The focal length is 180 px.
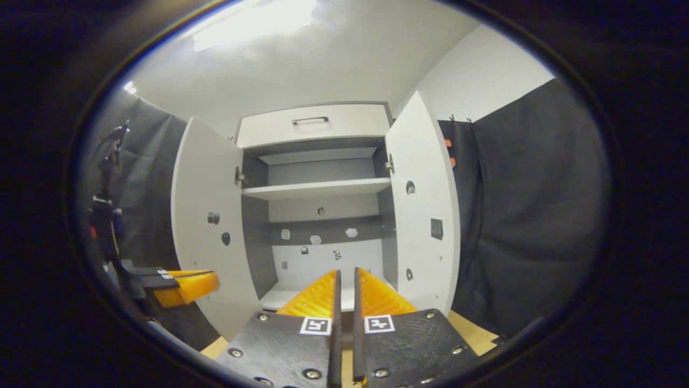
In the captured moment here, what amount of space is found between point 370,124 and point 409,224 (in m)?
0.360

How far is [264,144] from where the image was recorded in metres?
0.447

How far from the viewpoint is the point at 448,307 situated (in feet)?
0.701

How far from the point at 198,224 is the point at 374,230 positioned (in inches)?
25.47

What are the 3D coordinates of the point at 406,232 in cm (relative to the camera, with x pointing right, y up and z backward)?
(16.3, -10.4, -43.4)

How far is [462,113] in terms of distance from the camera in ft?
3.398

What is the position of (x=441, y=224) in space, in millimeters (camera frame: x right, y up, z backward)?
(170, -54, -271)

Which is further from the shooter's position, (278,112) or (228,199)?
(278,112)

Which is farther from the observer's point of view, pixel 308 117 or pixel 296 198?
pixel 296 198

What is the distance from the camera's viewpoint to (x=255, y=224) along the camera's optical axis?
0.541 meters

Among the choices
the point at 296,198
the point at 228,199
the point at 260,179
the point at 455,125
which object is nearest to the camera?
the point at 228,199

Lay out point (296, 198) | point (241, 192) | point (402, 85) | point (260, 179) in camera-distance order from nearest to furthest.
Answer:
point (241, 192), point (260, 179), point (296, 198), point (402, 85)

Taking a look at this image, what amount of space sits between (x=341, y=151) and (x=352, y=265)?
54.3 centimetres

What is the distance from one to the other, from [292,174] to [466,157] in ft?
3.602

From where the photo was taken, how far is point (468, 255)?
0.912 metres

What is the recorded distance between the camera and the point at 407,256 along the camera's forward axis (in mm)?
430

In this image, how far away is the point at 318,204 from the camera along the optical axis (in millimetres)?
712

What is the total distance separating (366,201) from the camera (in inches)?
28.84

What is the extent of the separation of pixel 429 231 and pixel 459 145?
1.015 m

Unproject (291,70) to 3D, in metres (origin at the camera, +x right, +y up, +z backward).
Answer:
(-0.477, 1.274, -1.073)

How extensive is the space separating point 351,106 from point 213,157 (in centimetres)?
45.6

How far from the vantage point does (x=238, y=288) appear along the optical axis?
34.9 centimetres

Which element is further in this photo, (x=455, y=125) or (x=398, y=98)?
(x=398, y=98)
